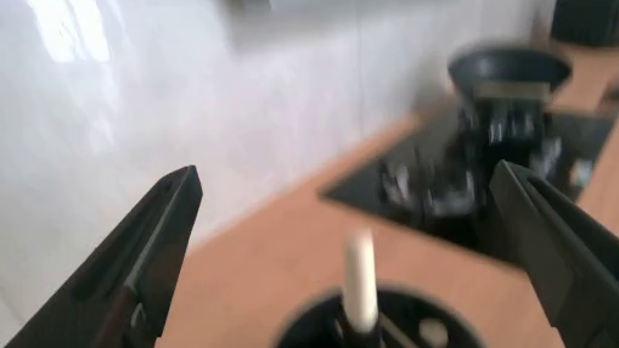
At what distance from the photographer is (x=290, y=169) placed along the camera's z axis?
0.91 m

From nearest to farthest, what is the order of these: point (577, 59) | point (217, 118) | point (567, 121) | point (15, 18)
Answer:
point (15, 18)
point (217, 118)
point (567, 121)
point (577, 59)

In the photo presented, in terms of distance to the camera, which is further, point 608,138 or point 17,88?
point 608,138

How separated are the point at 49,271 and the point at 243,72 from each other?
450 millimetres

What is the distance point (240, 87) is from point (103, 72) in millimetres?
246

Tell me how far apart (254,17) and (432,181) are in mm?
485

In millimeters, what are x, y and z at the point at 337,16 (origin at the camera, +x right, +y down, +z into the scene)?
(62, -341, 873)

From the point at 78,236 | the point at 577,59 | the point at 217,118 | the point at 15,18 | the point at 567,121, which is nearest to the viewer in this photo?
the point at 15,18

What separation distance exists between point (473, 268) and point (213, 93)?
52.9 cm

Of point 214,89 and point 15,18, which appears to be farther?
point 214,89

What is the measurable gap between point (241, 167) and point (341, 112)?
310 millimetres

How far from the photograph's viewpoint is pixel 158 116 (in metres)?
0.64

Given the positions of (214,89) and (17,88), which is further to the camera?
(214,89)

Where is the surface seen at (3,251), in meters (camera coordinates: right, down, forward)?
(-0.398, 0.101, 0.515)

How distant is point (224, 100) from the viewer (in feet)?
2.38

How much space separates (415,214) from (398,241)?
3.21 inches

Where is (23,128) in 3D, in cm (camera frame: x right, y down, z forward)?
(-35.5, -5.6, 50.1)

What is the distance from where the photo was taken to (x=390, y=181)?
861mm

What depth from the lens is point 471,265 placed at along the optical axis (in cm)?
63.0

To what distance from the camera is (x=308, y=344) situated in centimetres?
26.7

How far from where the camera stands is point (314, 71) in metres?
0.88

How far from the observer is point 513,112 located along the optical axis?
0.86m

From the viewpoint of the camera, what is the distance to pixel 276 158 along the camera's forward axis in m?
0.88
